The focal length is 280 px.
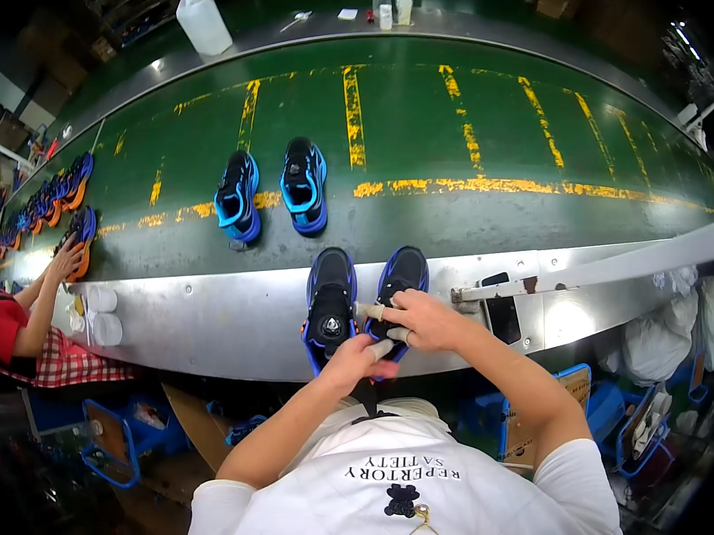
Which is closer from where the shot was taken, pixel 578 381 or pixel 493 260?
pixel 493 260

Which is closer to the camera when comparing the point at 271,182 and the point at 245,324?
the point at 245,324

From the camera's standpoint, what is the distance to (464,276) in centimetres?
55.4

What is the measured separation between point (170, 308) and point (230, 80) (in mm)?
749

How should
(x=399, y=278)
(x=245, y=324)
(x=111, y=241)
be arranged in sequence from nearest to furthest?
(x=399, y=278), (x=245, y=324), (x=111, y=241)

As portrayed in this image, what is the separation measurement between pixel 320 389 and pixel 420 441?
0.487 feet

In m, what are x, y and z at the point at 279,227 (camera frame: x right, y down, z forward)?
(-0.174, -0.090, 0.602)

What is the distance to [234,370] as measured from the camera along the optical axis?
54.0 cm

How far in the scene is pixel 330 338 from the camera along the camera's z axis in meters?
0.41

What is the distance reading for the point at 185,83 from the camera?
667 mm

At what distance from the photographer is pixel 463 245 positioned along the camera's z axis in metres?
0.58

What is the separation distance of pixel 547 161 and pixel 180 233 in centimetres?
103.6

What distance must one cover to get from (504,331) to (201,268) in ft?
2.33

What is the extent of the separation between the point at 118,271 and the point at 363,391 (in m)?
0.78

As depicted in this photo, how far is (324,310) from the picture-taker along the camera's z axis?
1.443 feet

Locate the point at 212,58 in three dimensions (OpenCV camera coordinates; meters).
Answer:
(-0.522, -0.761, 0.681)

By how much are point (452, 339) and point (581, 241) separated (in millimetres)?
562

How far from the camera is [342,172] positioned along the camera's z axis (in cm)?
61.4

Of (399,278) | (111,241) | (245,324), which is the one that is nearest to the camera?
(399,278)

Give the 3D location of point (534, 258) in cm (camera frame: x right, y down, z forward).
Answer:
(41.6, -1.7, 54.7)

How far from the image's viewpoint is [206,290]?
566 mm

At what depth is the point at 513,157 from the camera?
0.61m
